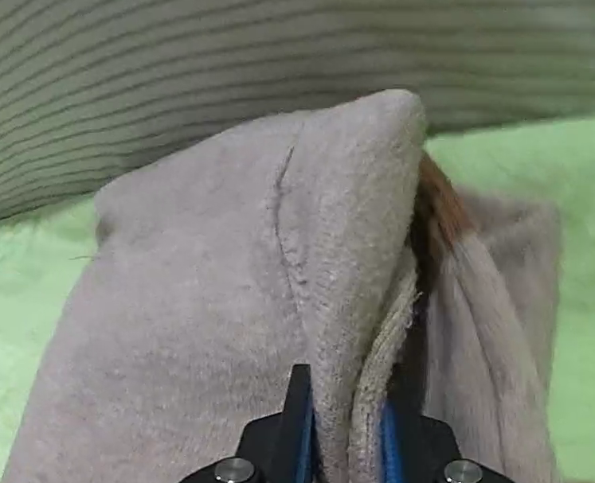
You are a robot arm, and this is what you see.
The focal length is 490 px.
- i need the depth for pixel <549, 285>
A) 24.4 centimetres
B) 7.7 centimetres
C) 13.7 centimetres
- C)
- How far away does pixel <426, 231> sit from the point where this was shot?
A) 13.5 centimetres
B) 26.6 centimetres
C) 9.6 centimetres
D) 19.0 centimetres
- A)
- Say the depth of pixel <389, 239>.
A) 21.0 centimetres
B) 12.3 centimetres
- B)
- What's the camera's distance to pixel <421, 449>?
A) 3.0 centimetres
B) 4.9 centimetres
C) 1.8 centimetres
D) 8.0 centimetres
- D)
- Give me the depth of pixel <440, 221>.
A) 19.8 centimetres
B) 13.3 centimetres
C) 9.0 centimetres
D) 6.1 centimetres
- B)
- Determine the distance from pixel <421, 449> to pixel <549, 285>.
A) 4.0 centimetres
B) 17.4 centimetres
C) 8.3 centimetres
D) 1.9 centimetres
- C)
